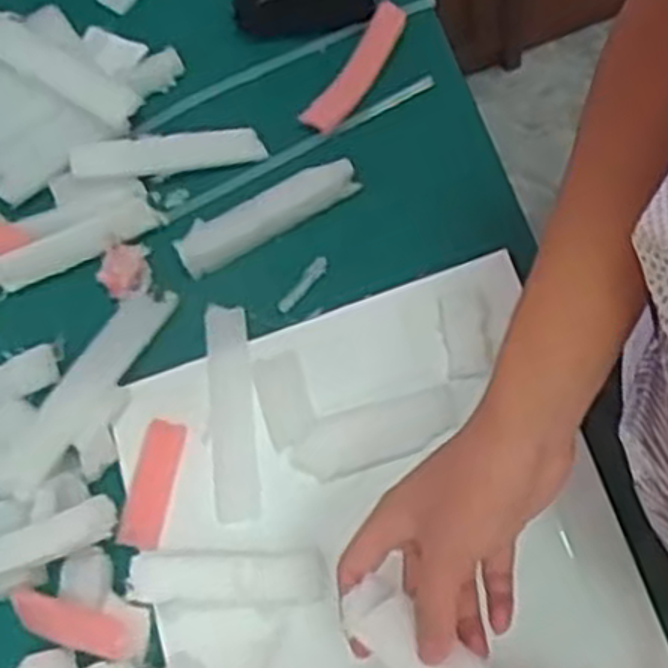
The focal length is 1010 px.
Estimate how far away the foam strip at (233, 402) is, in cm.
69.8
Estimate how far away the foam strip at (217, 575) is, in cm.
64.1
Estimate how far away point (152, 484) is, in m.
0.672
